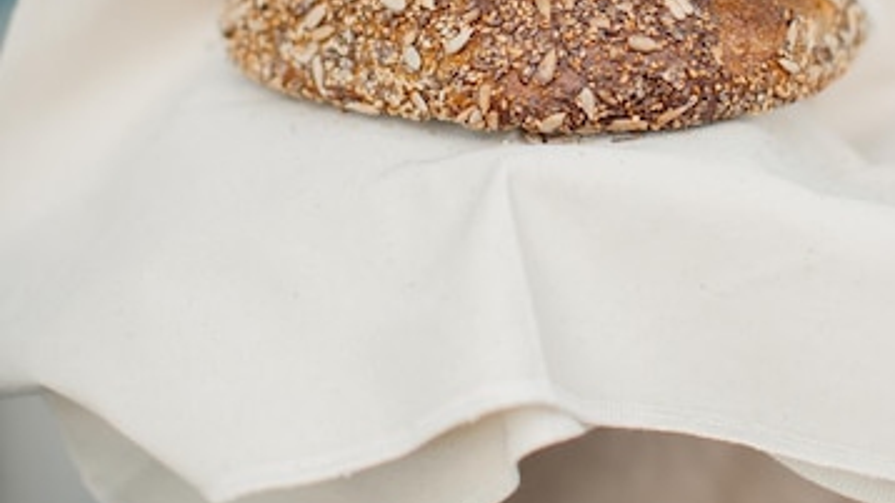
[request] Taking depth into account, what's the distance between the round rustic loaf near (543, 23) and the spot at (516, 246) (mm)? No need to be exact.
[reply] 78 mm
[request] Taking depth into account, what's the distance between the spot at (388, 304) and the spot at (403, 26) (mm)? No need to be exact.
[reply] 96 mm
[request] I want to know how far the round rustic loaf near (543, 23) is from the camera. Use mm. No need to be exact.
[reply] 783 mm
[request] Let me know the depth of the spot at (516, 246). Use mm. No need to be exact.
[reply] 749 mm
